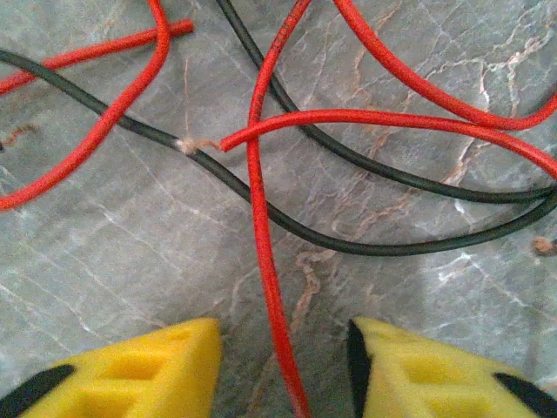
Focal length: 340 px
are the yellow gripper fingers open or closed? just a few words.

open, with a gap between them

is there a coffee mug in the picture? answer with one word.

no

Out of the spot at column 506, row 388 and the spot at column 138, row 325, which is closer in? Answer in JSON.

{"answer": "spot at column 506, row 388"}

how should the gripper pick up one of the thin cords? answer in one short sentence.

pinch it gently between the two fingers and lift slowly so it doesn't snag on the other cords.

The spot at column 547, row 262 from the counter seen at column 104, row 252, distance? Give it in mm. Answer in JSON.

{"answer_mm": 126}

